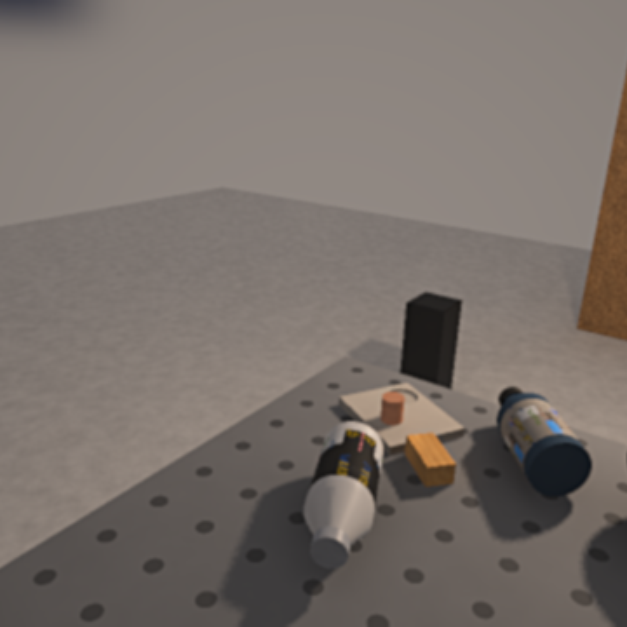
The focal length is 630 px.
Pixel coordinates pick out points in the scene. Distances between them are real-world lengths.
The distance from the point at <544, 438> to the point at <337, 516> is 22.8 cm.
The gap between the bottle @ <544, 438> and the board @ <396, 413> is 3.5 cm.
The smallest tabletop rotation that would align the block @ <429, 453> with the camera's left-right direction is 77°.
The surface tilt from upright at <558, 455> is 0°.
